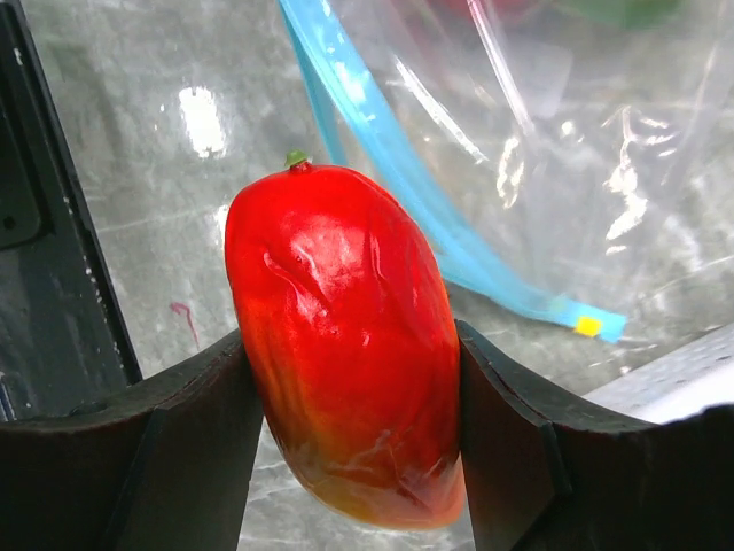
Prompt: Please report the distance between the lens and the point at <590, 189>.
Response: Estimated at 24.6 cm.

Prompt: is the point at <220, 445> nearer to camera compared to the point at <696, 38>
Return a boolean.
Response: True

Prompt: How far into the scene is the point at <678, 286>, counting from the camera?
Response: Close to 25.1 cm.

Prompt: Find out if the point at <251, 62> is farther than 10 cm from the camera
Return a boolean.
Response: True

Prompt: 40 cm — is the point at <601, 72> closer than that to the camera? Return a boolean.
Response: True

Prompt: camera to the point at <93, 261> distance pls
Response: Approximately 23.3 cm.

